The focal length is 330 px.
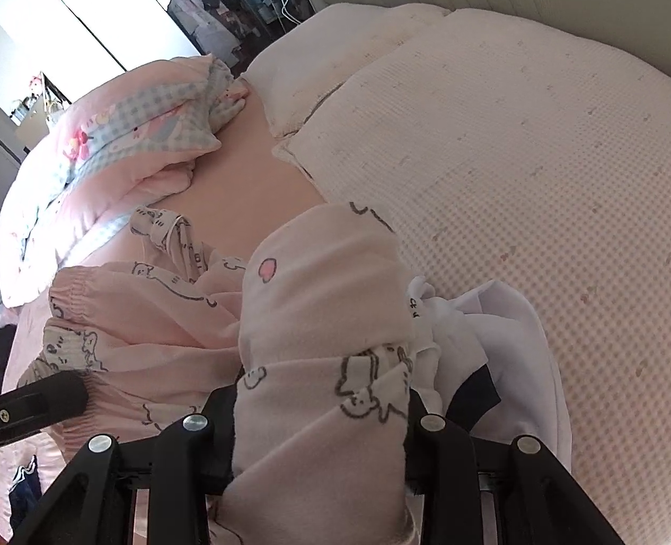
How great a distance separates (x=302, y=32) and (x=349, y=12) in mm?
172

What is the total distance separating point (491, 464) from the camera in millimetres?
63

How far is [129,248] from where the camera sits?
2.103 feet

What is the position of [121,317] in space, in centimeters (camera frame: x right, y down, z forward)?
(-9.6, 2.0, 12.3)

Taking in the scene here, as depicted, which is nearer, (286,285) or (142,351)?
(286,285)

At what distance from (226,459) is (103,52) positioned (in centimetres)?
212.5

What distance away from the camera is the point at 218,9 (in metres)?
1.309

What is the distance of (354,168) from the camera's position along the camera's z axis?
0.359m

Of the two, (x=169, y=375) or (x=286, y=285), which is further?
(x=169, y=375)

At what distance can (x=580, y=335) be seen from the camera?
5.32 inches

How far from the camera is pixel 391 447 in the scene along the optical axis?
0.207 ft

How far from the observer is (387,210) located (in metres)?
0.284

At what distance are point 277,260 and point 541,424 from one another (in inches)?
4.20

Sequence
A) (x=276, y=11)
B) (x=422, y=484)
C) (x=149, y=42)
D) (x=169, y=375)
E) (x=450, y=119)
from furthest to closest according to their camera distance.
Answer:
(x=276, y=11)
(x=149, y=42)
(x=450, y=119)
(x=169, y=375)
(x=422, y=484)

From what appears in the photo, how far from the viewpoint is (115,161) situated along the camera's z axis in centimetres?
55.4

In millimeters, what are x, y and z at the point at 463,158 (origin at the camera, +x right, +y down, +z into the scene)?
(111, -97, 254)

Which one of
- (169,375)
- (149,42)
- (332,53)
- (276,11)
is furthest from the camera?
(276,11)

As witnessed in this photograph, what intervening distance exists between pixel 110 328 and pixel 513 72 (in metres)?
0.413

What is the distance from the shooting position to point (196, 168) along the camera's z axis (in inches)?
26.89

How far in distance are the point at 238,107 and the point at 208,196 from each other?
0.357 metres

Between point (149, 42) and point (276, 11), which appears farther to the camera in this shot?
point (276, 11)

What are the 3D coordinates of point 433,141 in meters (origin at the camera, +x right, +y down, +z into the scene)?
(0.097, -0.128, 0.293)

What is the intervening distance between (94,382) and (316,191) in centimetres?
36.6
